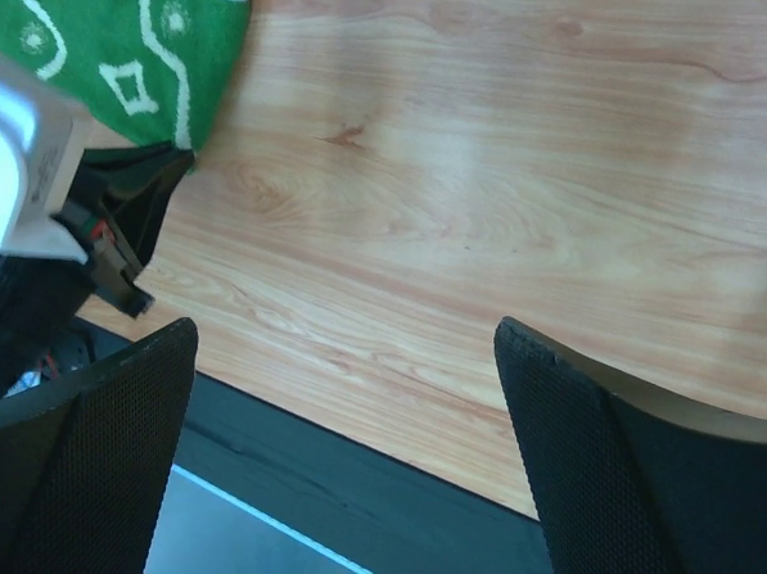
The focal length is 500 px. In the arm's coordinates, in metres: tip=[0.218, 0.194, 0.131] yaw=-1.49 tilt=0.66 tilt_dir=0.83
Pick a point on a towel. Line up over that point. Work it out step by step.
Towel: at (138, 35)
Spot straight below the gripper: (462, 222)
Gap right in the image: about -0.186 m
Gap up in the image: about 0.088 m
Image right, in the arm's axes = (cos(yaw), sin(yaw)) = (cos(-1.49), sin(-1.49)) = (0.081, -0.997)
Image up, in the arm's axes = (-sin(yaw), cos(yaw)) = (0.997, 0.081)
Move = gap right * image right + gap up * image up = -0.186 * (0.081, -0.997) + 0.088 * (0.997, 0.081) = (0.073, 0.193) m
New position = tip + move = (0.218, 0.194) + (0.073, 0.193) = (0.291, 0.387) m
Distance to move = sqrt(0.073^2 + 0.193^2) = 0.206 m
Already lined up (within 0.02 m)? 0.206 >= 0.02, so no
